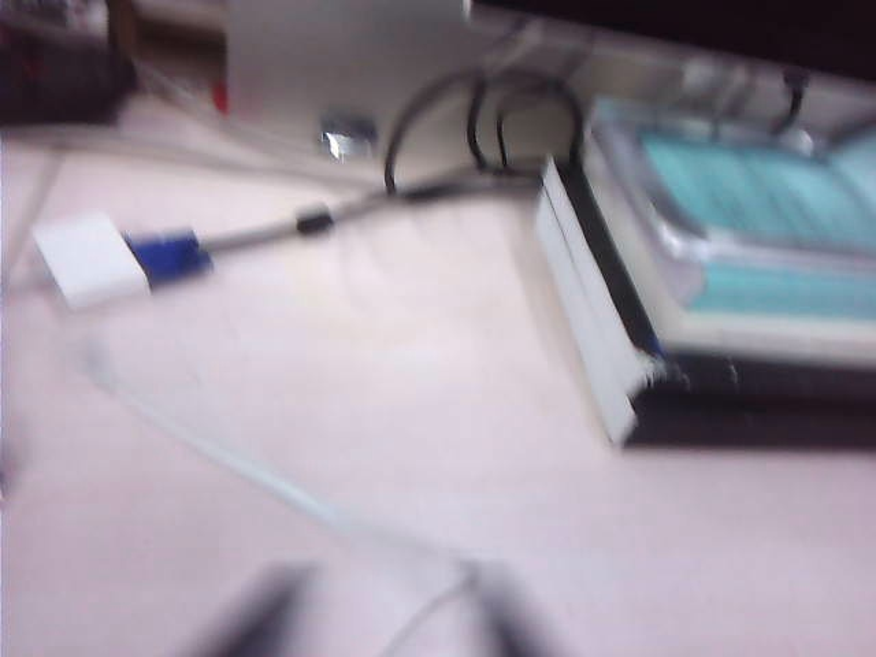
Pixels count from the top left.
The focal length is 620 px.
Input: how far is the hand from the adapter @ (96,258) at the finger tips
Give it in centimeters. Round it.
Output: 31 centimeters
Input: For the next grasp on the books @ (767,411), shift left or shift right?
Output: right
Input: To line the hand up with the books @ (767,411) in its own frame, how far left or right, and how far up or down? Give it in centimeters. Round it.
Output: 19 centimeters right and 13 centimeters down
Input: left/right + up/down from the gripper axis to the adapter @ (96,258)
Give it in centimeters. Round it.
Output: 18 centimeters left and 5 centimeters down
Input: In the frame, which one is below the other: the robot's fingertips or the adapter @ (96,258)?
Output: the robot's fingertips
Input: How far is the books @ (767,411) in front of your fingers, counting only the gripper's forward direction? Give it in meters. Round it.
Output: 0.22 meters
